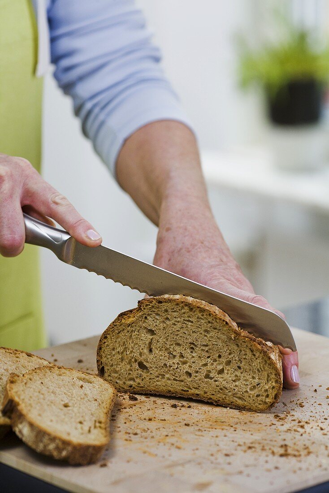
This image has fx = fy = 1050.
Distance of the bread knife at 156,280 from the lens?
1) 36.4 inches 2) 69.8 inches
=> 1)
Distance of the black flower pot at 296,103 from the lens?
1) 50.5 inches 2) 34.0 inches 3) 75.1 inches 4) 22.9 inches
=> 3)
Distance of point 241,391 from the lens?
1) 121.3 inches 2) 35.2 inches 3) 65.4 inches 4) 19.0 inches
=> 2)
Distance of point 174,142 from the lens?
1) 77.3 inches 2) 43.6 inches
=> 2)
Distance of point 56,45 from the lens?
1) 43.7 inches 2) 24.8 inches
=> 1)
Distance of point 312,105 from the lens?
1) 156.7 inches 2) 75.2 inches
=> 2)
